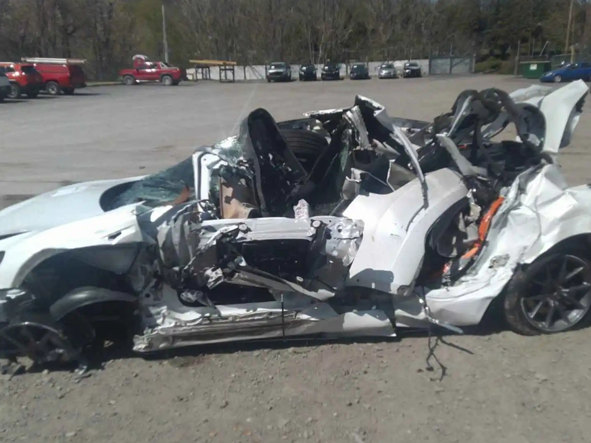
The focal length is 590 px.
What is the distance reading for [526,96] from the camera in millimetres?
5394

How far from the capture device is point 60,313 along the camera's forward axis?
3.66 meters

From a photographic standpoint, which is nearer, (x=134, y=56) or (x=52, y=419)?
(x=52, y=419)

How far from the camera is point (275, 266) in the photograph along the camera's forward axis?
3.94 metres

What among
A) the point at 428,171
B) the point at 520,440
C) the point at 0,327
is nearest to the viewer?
the point at 520,440

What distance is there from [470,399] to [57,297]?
2.66 meters

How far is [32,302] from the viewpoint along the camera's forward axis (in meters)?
3.75

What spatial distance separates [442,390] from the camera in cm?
350

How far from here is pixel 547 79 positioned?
38.7m

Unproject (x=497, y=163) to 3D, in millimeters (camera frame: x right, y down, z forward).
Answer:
(1698, -490, 4932)

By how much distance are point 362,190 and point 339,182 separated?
338mm

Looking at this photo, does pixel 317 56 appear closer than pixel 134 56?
No

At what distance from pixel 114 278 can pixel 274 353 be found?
1.17m

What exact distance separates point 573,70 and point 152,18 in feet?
172

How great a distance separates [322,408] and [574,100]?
3386 mm

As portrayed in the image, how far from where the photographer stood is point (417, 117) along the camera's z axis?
18211mm

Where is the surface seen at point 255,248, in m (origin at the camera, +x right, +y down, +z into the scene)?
(-0.26, 0.18, 3.83)

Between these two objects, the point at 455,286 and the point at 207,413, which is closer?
the point at 207,413

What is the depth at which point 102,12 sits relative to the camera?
5710 cm

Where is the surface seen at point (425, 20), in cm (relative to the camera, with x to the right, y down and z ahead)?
(1532, -2373, 7002)

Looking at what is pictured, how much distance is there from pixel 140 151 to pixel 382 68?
42687 mm

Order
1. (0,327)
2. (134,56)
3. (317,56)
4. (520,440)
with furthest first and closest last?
(317,56) > (134,56) > (0,327) > (520,440)

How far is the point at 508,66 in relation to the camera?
212 feet
